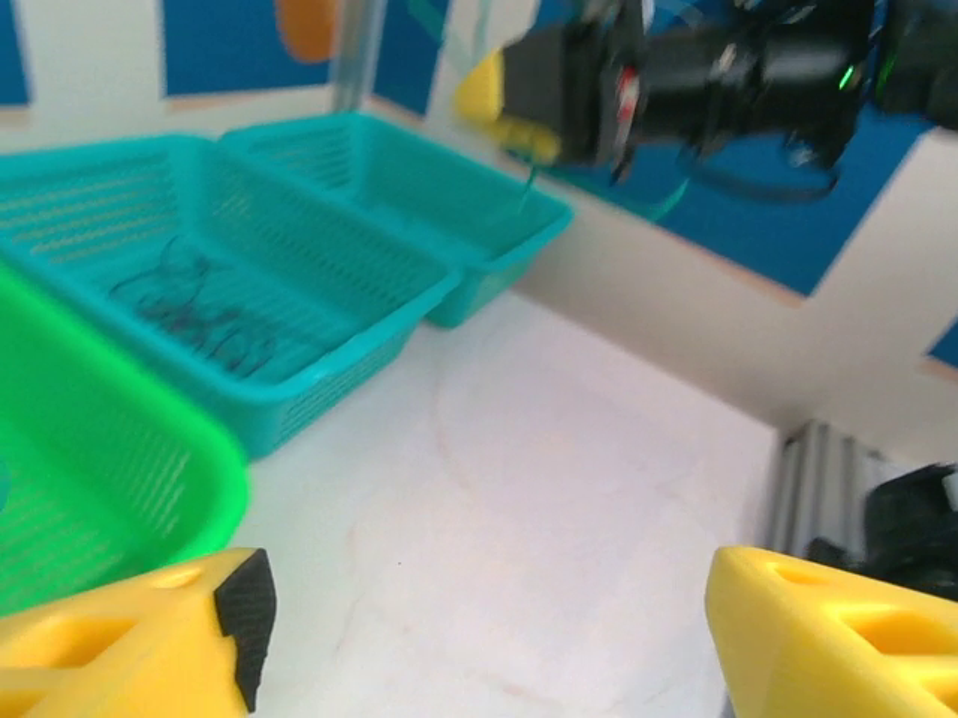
(1) Relative to the gripper, is the green basket at x=127, y=482 on the left? Return JSON.
Solution: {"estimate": true}
(2) please estimate depth for the green basket at x=127, y=482
In metres, please. Return JSON.
Solution: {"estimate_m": 0.348}
